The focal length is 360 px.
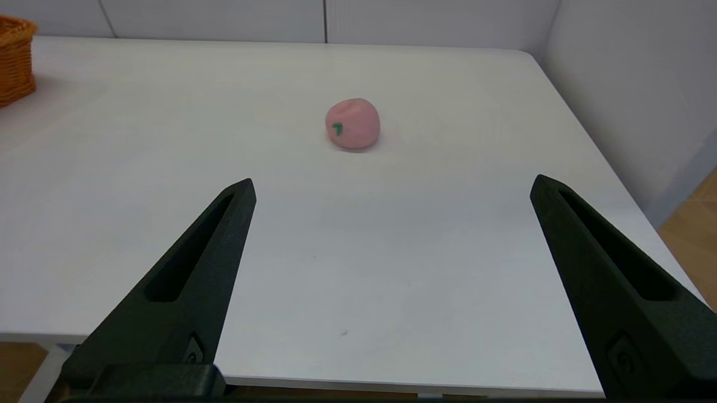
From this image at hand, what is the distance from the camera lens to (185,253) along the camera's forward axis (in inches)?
3.45

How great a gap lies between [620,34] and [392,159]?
33.0 cm

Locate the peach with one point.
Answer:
(353,123)

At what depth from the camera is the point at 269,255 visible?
0.310m

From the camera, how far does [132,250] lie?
1.028ft

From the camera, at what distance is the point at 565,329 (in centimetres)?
26.2

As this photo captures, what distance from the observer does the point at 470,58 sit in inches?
24.85

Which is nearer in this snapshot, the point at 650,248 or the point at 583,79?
the point at 650,248

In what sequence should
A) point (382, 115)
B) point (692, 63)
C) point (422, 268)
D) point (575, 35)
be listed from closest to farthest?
1. point (422, 268)
2. point (692, 63)
3. point (382, 115)
4. point (575, 35)

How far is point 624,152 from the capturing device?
425 mm

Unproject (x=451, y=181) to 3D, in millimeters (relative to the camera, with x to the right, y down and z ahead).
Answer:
(98, -24, 385)

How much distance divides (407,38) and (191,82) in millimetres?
380

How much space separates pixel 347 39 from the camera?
667 millimetres

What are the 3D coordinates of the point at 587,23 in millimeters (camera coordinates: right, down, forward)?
(329, -260, 517)

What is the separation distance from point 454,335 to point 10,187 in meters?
0.458

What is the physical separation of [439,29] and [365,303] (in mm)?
553

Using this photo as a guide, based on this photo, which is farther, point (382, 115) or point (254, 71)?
point (254, 71)

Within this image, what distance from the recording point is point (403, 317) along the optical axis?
0.881 ft
